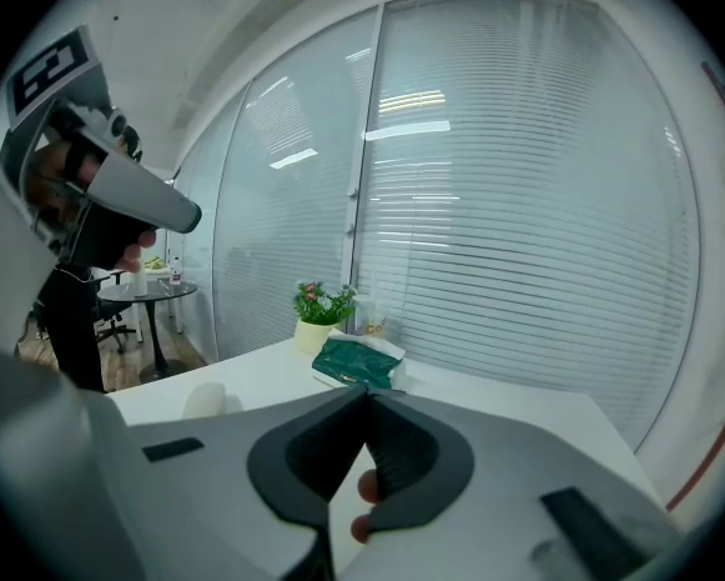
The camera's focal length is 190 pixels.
depth of the spot at pixel [231, 158] - 91 cm
true distance the spot at pixel [429, 326] to the spot at pixel [231, 158] - 145 cm
the spot at pixel [347, 284] distance from viewpoint - 53 cm
